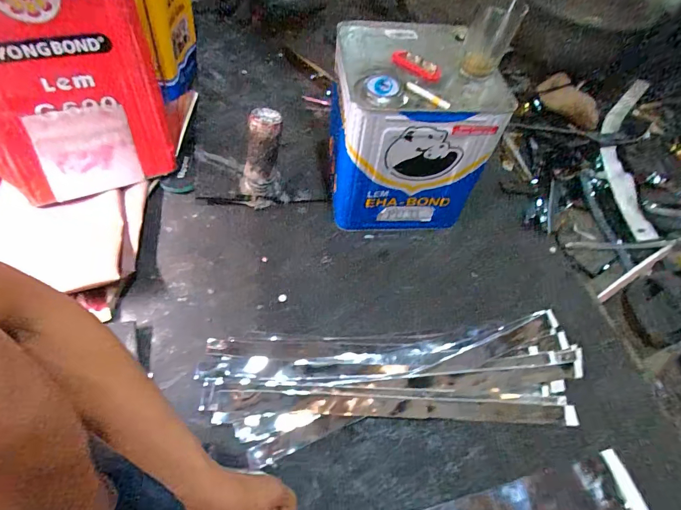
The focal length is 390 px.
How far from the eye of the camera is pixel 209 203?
0.719 metres

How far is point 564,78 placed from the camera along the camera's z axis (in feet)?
3.301

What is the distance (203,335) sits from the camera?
1.908 feet

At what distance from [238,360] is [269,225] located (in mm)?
257

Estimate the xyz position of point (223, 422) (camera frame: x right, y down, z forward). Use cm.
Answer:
(-15.3, 21.9, 50.7)

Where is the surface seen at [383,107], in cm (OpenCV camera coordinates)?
(5.8, -19.8, 52.2)

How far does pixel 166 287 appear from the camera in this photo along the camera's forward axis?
2.028 feet

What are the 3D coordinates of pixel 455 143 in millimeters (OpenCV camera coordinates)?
(168, -163, 567)

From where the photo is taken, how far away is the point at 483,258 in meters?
0.693

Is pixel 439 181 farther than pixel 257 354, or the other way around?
pixel 439 181

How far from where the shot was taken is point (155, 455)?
35.7 centimetres

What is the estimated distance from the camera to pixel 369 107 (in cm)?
52.6

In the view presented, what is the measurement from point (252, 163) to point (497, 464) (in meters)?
0.583

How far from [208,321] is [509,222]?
1.849 ft

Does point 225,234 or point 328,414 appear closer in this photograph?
point 328,414

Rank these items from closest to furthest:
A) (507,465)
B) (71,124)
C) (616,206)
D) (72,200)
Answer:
(507,465) → (71,124) → (72,200) → (616,206)

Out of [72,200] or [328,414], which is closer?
[328,414]

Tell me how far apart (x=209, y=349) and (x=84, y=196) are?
1.147 feet

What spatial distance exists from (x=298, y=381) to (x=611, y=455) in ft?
1.440

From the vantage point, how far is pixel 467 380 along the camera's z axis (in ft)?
1.857

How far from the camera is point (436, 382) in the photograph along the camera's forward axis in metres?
0.562

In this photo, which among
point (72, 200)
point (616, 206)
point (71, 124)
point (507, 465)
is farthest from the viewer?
point (616, 206)

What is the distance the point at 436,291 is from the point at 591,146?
57.0cm
